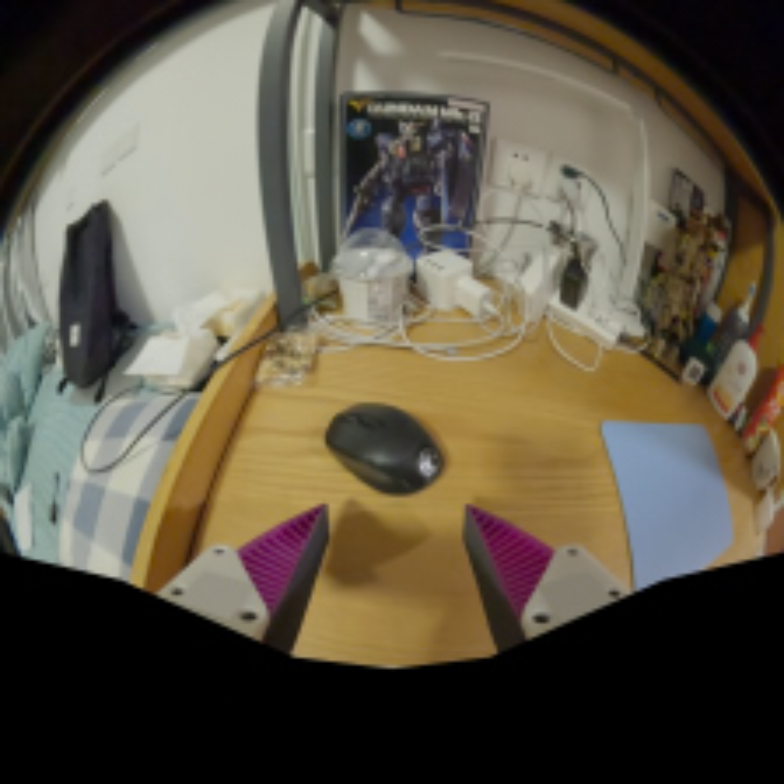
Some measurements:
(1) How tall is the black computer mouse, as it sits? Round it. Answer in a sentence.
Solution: Its top is 3 centimeters up.
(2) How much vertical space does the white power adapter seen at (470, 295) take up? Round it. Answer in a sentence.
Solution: Its top is 5 centimeters up.
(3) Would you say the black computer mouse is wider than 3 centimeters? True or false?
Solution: True.
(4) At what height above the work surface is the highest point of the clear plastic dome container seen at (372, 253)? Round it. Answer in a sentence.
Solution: It reaches 11 centimeters.
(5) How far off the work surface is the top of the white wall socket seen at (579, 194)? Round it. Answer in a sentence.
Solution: Its top is 24 centimeters up.
